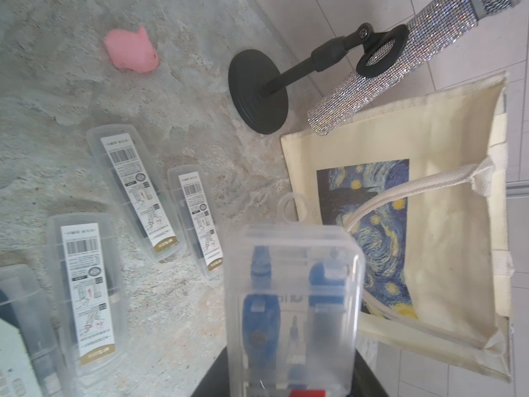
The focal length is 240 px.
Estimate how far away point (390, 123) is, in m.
0.294
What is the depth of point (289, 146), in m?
0.403
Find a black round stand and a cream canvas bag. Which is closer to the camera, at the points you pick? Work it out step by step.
Black round stand: at (262, 108), depth ≈ 35.7 cm
Cream canvas bag: at (434, 176), depth ≈ 23.4 cm
Compare the depths: 23.4 < 35.7
Closer to the camera: cream canvas bag
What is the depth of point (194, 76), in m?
0.294
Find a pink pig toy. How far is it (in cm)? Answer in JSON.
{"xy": [131, 50], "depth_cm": 22.7}
